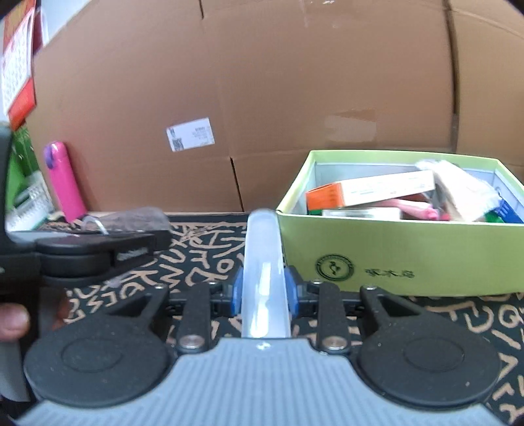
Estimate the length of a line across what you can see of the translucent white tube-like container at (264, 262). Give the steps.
Real span ≈ 2.1 cm
Opposite edges: (243, 274), (284, 273)
Apparent span = √((284 − 243)² + (274 − 273)²) = 41 px
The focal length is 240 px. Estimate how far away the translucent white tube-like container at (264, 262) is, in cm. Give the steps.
Distance = focal length × real span ÷ apparent span = 240 × 2.1 ÷ 41 = 12.3 cm
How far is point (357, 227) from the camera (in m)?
0.17
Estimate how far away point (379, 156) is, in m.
0.29
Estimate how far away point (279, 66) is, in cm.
26.2
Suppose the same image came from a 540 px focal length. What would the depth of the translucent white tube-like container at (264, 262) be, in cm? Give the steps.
Distance = focal length × real span ÷ apparent span = 540 × 2.1 ÷ 41 = 27.7 cm
